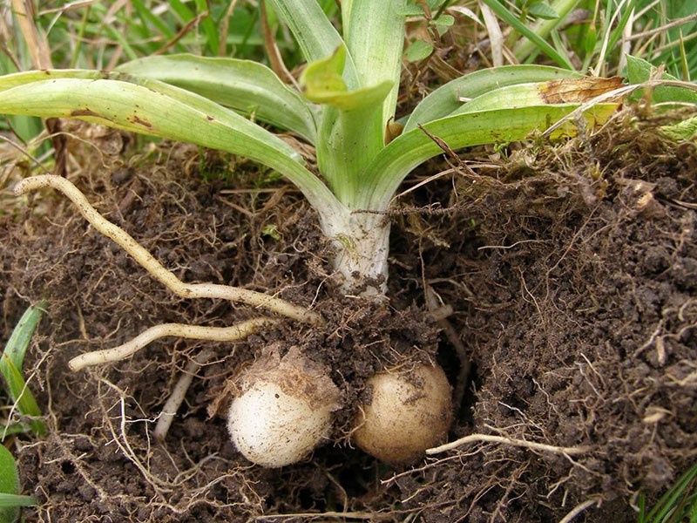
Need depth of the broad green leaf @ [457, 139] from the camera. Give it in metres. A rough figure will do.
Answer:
0.17 m
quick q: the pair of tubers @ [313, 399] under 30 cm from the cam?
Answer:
yes
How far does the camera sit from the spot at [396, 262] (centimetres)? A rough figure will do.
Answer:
19 cm
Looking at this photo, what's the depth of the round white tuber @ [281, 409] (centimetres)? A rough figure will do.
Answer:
18 cm
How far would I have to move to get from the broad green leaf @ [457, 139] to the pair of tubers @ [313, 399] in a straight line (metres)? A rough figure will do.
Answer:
0.05 m
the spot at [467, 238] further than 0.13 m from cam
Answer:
yes
